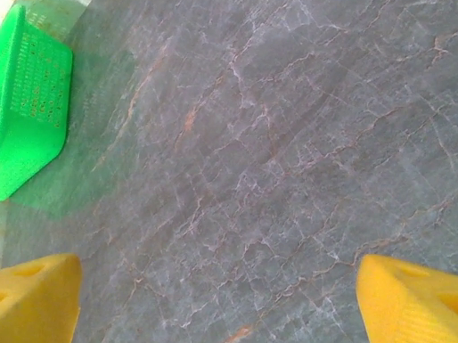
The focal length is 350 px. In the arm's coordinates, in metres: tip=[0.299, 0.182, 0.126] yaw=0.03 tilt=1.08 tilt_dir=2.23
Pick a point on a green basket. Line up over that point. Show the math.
Green basket: pixel (11, 107)
Spot straight below the gripper: (393, 267)
Offset right in the image ~ -0.400 m
Offset up in the image ~ 0.190 m
Image right, in the arm's axes = (cos(yaw), sin(yaw)) = (cos(0.03), sin(0.03)) = (1.000, 0.030)
Image up, in the arm's axes = (-sin(yaw), cos(yaw)) = (-0.030, 1.000)
Move = offset right * image right + offset up * image up = -0.400 * (1.000, 0.030) + 0.190 * (-0.030, 1.000) = (-0.406, 0.178) m
Target = tip + move = (0.299, 0.182) + (-0.406, 0.178) = (-0.107, 0.360) m
Length of the move = sqrt((-0.406)**2 + 0.178**2) = 0.443 m
Lined up before the move (within 0.02 m)? 0.443 >= 0.02, so no
